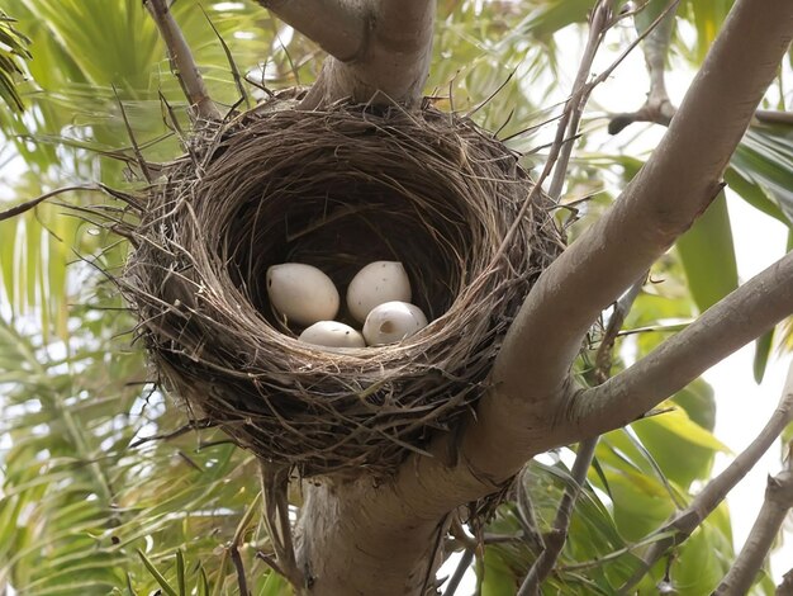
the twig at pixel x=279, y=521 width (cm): 0.8
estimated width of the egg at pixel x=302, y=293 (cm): 2.4
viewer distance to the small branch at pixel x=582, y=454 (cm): 64.3
